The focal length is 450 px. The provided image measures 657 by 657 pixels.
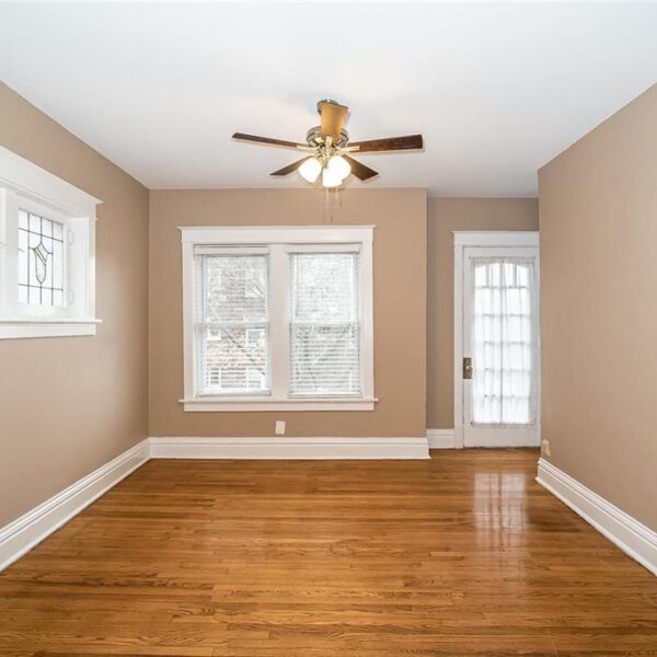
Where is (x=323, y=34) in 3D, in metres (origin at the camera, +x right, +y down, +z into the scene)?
(-0.02, -1.37, 2.10)

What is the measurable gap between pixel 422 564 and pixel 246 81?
9.46 ft

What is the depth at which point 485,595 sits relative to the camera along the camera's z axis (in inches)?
89.1

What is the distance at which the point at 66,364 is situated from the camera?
10.4 feet

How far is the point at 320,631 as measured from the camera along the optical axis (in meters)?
2.01

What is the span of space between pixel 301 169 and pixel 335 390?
8.01ft

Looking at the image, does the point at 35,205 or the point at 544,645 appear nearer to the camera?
the point at 544,645

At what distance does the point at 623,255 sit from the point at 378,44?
6.36ft

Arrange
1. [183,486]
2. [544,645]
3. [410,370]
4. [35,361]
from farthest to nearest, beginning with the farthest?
[410,370] → [183,486] → [35,361] → [544,645]

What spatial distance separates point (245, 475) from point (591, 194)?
352 centimetres

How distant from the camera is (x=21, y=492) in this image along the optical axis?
2.70m

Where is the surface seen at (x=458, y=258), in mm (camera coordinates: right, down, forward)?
(1397, -748, 4855)

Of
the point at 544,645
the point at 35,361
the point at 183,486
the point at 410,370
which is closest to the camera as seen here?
the point at 544,645

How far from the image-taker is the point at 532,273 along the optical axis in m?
4.84

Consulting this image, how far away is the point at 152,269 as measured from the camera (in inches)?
179

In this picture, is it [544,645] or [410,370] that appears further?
[410,370]

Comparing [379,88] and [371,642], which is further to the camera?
[379,88]

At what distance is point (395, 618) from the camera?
209 centimetres

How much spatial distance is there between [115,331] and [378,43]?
3042 mm

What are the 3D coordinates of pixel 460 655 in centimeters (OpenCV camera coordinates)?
(55, 136, 187)

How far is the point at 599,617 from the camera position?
210cm

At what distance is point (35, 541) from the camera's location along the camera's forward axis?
2.78 metres

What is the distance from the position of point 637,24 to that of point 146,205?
13.3 ft
